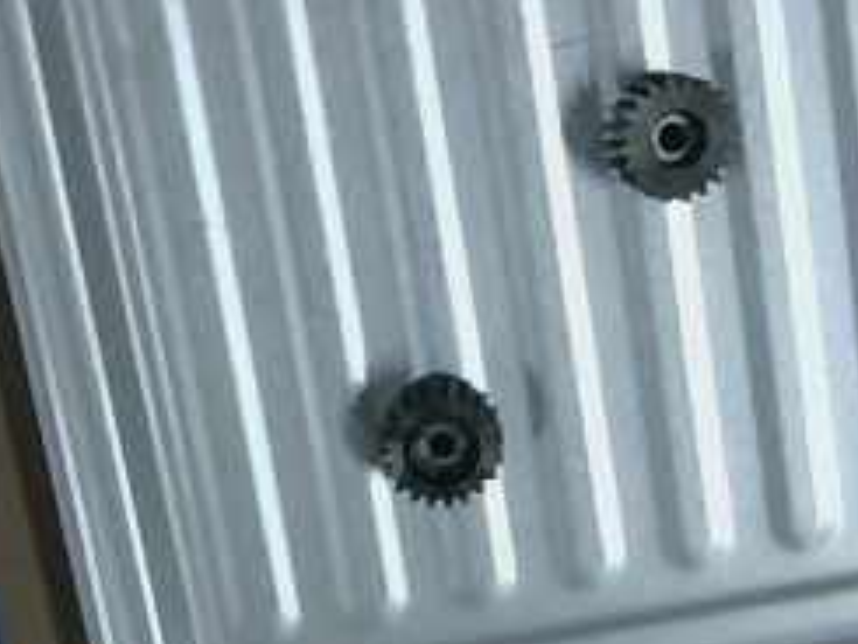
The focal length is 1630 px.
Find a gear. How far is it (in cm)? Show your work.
Location: (674, 127)
Opposite edges: (604, 134), (737, 134)
Size in the image = 737 - 604 = 133 px
Physical size ≈ 2.3 cm
Depth = focal length * physical size / size in the image = 1630 * 2.3 / 133 = 28.2 cm
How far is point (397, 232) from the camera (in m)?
0.285
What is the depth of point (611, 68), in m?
0.281
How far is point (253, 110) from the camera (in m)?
0.279
